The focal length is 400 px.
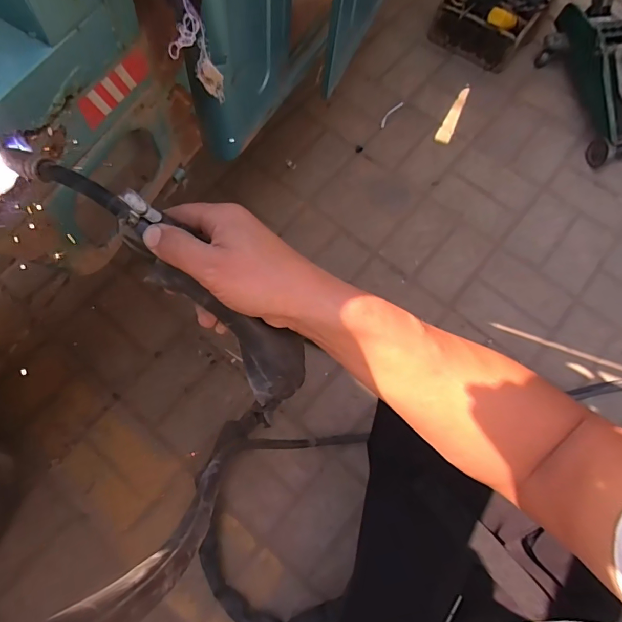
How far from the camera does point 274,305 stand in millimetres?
257

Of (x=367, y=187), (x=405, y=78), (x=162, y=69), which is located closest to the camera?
(x=162, y=69)

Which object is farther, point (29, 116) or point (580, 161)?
point (580, 161)

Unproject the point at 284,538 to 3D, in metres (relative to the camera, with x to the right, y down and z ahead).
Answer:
(-0.052, 0.419, 0.728)

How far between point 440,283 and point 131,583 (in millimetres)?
862

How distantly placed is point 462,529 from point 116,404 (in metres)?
0.645

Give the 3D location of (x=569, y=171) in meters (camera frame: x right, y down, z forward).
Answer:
(0.609, -0.331, 1.031)

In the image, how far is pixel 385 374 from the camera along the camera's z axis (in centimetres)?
28.7

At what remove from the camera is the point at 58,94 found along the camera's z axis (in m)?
0.318

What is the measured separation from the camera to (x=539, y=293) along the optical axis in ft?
2.987

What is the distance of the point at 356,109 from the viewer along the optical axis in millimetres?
1039

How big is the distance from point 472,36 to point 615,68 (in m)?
0.324

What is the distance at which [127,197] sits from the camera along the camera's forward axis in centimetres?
25.8

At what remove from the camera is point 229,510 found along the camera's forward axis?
727mm

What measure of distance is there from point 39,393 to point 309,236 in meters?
0.664

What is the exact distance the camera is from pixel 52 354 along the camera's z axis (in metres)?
0.776

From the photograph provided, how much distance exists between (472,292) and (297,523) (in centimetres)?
59.8

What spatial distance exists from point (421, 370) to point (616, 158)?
1.045 metres

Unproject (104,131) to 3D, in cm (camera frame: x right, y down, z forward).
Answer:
(-20.8, -17.9, 38.7)

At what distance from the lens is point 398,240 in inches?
37.31

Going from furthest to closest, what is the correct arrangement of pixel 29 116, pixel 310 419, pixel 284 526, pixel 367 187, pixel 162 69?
pixel 367 187, pixel 310 419, pixel 284 526, pixel 162 69, pixel 29 116

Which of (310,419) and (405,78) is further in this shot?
(405,78)
